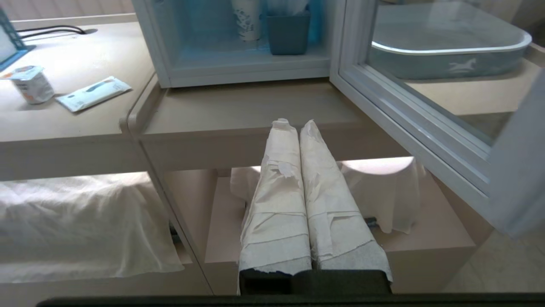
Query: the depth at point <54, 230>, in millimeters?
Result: approx. 803 mm
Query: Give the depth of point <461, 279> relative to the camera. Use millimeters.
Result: approx. 1129 mm
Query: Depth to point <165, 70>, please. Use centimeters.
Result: approx. 53.7 cm
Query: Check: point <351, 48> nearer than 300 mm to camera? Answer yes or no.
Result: no
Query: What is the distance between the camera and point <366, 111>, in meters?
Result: approx. 0.442 m
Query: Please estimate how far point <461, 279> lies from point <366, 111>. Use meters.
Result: approx. 1.093 m
